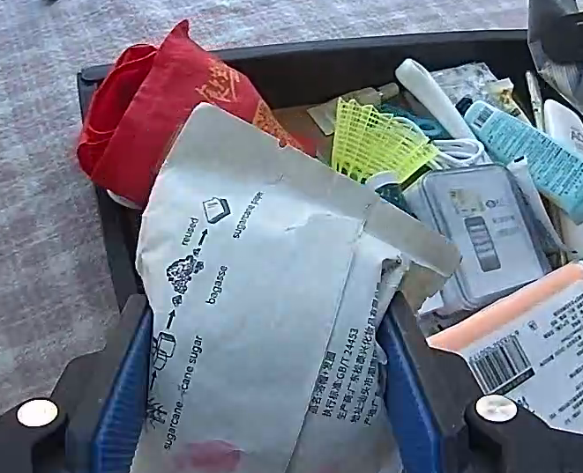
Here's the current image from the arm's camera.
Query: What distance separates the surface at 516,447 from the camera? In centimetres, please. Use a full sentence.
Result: The range from the camera to the surface at 516,447 is 7.1 cm.
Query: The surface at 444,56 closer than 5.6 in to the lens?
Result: No.
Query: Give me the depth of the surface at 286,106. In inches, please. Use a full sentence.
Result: From the lens, the surface at 286,106 is about 12.8 in away.
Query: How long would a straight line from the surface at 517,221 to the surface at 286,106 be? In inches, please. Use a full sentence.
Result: The segment joining the surface at 517,221 and the surface at 286,106 has a length of 6.1 in.
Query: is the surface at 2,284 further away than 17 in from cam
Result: No.
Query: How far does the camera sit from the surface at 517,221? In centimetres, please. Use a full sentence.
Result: The surface at 517,221 appears at a camera distance of 25.7 cm.
